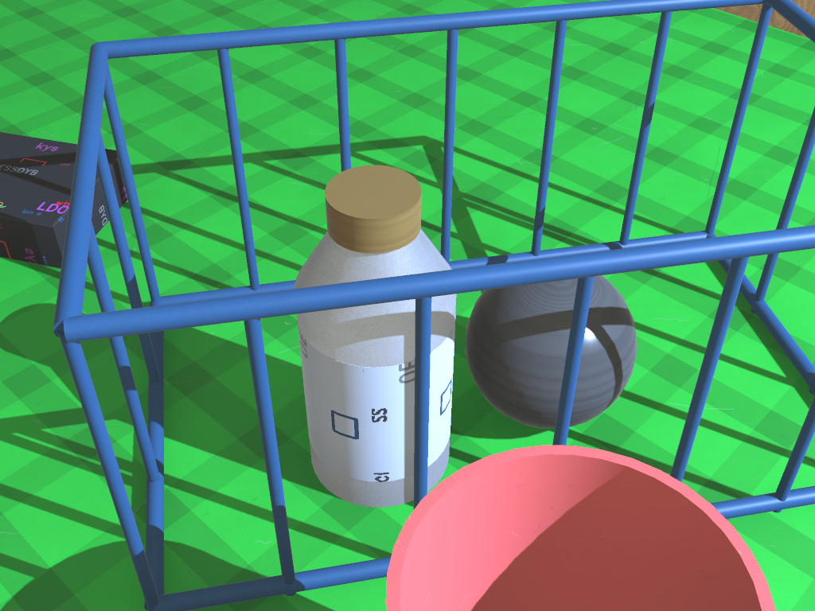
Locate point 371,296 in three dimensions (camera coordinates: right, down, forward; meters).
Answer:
(-0.009, -0.002, 0.242)

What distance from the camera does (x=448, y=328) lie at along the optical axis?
1.025 feet

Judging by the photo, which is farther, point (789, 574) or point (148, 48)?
point (148, 48)

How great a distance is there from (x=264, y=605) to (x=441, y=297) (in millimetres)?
121

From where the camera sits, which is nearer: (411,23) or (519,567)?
(519,567)

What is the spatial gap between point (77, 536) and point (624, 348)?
211 millimetres

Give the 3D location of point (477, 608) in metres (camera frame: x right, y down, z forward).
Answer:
(0.019, 0.082, 0.254)

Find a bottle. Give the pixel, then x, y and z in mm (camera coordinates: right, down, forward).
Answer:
[373,344], at (-11, 12, 297)

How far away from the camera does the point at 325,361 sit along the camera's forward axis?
0.309m

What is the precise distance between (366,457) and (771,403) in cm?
17.7

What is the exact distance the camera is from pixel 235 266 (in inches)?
18.17

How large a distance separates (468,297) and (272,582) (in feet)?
0.575

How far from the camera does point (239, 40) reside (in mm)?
357

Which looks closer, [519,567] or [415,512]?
[415,512]

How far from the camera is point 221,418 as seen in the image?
1.263 ft

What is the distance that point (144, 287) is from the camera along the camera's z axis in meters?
0.449

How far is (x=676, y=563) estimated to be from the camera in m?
0.229

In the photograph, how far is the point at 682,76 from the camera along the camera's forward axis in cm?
61.4
